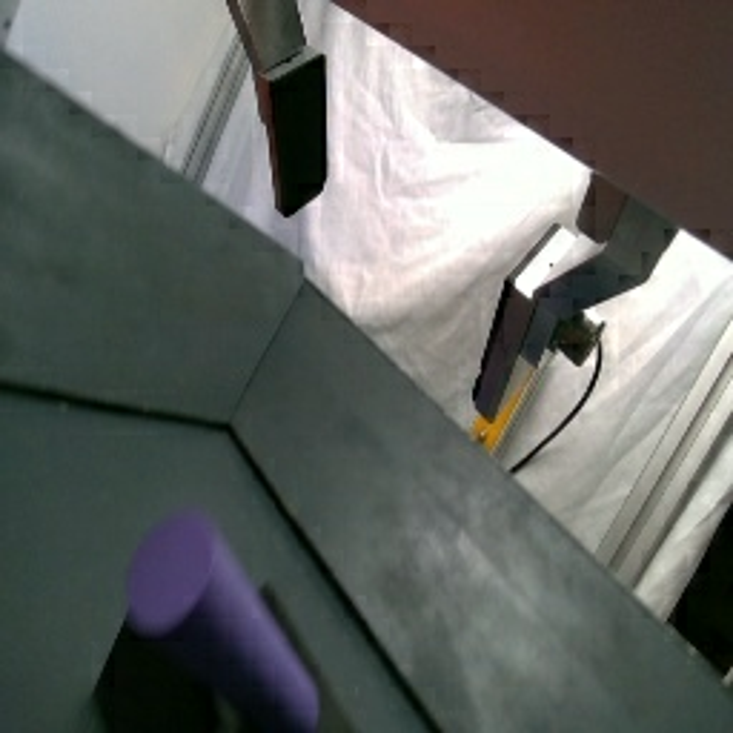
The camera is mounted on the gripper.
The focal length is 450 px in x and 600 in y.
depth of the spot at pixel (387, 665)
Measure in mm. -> 385 millimetres
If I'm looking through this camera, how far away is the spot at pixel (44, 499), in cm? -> 29.0 centimetres
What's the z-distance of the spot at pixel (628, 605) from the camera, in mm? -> 408 millimetres
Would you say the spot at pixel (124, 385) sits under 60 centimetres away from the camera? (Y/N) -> Y
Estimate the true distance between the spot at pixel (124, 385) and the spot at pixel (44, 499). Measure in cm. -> 13.5 centimetres
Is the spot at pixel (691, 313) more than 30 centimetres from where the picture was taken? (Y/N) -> Y
